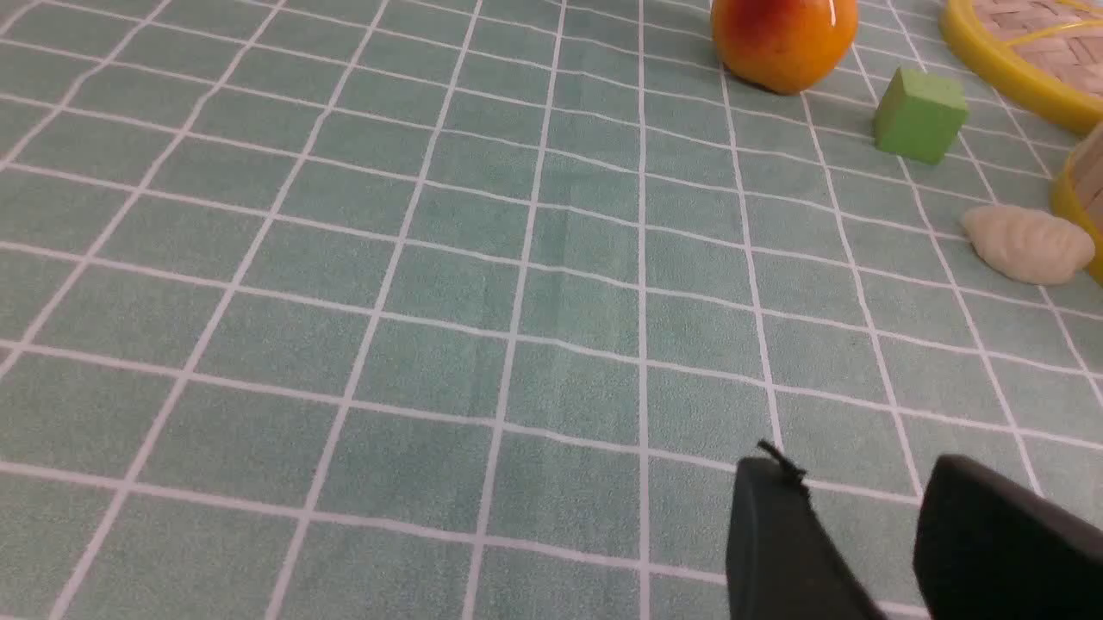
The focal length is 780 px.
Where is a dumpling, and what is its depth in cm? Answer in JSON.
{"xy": [1031, 244], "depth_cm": 35.8}
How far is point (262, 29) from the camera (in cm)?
38.0
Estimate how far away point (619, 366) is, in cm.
27.6
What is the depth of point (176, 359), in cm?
23.9
